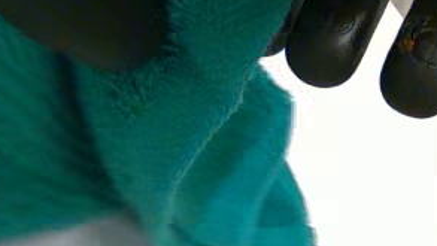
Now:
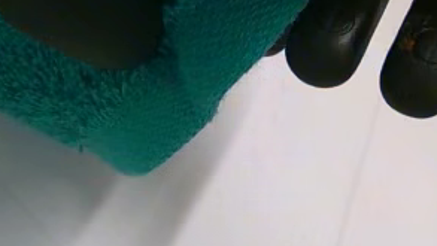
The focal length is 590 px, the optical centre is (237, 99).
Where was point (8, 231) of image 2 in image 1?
out of view
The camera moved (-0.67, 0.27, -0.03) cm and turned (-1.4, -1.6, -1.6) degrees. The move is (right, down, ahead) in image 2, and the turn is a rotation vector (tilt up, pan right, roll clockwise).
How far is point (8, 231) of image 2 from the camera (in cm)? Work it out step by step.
Same point in image 1: out of view, so can't triangulate
Estimated depth ≈ 16.2 cm
